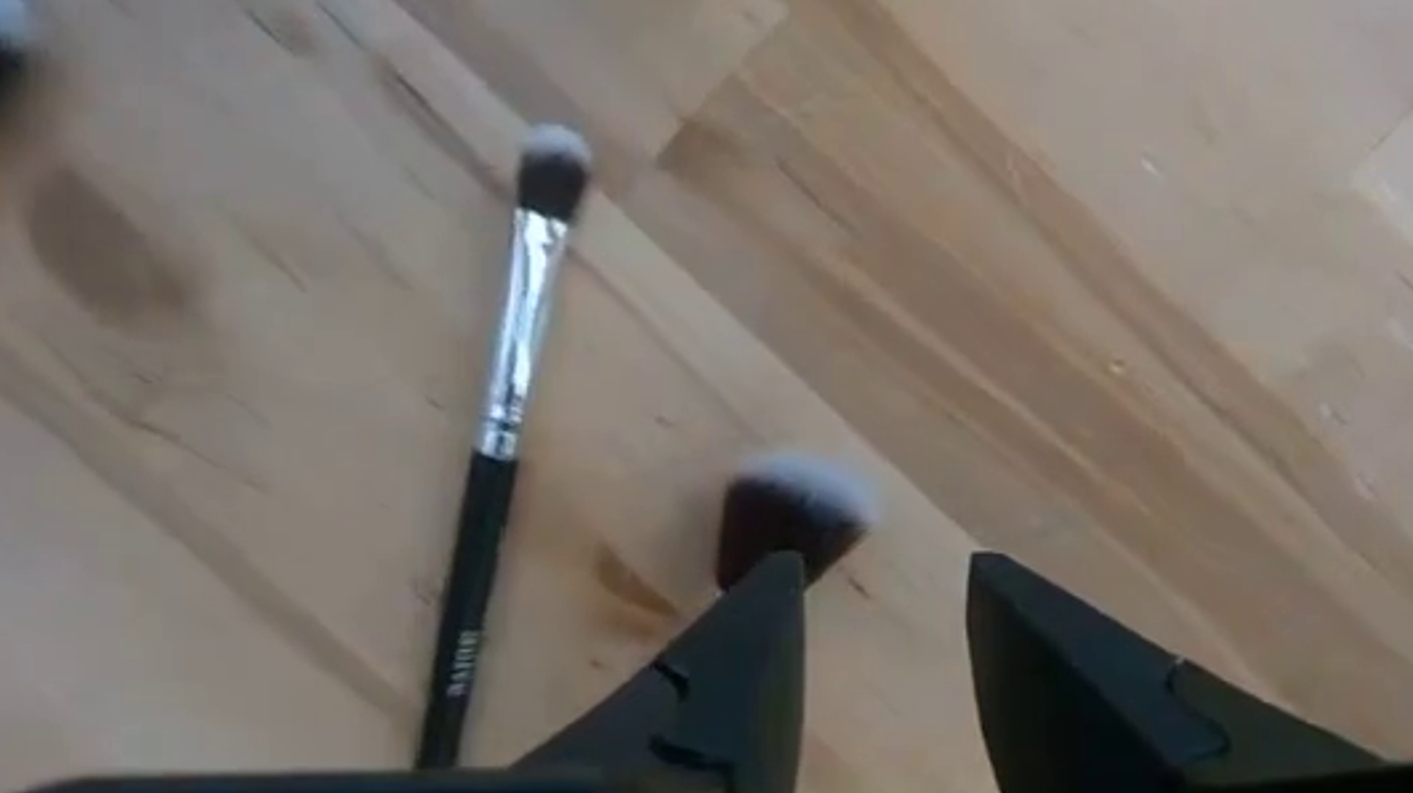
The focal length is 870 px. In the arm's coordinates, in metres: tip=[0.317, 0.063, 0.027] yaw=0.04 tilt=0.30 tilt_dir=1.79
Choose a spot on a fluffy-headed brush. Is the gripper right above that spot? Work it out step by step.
Fluffy-headed brush: at (799, 512)
Going straight down, the gripper lands at: (889, 531)
Error right in the image ~ -0.016 m
Error up in the image ~ 0.005 m
Image right, in the arm's axes = (cos(yaw), sin(yaw)) = (cos(0.04), sin(0.04)) = (0.999, 0.040)
Image up, in the arm's axes = (-sin(yaw), cos(yaw)) = (-0.040, 0.999)
Move = error right * image right + error up * image up = -0.016 * (0.999, 0.040) + 0.005 * (-0.040, 0.999) = (-0.016, 0.004) m
New position = tip + move = (0.317, 0.063) + (-0.016, 0.004) = (0.301, 0.067) m
Length of the move = sqrt((-0.016)**2 + 0.004**2) = 0.016 m
Lined up (within 0.02 m)? 0.016 < 0.02, so yes
